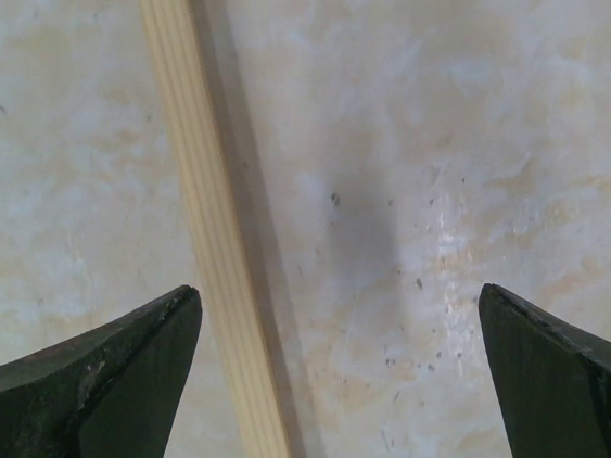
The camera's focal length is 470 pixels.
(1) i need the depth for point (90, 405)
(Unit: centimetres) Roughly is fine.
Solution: 9 centimetres.
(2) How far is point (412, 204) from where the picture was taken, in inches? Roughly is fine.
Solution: 9 inches.
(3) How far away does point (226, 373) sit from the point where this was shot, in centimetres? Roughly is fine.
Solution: 22 centimetres.
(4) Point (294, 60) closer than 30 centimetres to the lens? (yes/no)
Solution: Yes.
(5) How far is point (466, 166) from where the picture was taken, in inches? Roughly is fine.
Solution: 8 inches.
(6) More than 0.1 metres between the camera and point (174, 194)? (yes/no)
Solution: Yes.
